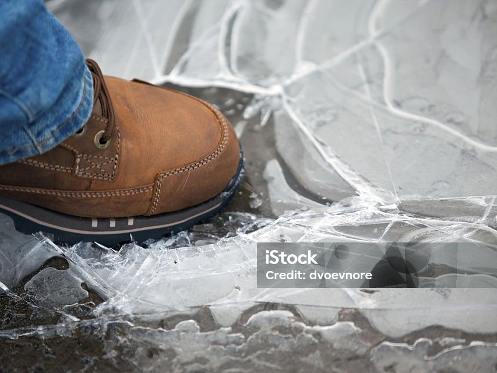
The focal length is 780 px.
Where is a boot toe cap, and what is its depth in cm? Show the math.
Location: (200, 169)
Endpoints: (152, 214), (233, 129)
Span in pixels = sqrt((233 - 152)**2 + (214 - 129)**2) = 117 px
Actual span ~ 7.8 cm
Distance from the camera = focal length * actual span / span in pixels = 780 * 7.8 / 117 = 52.0 cm
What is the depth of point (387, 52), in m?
0.671
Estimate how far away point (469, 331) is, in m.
0.459
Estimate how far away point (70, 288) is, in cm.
49.8
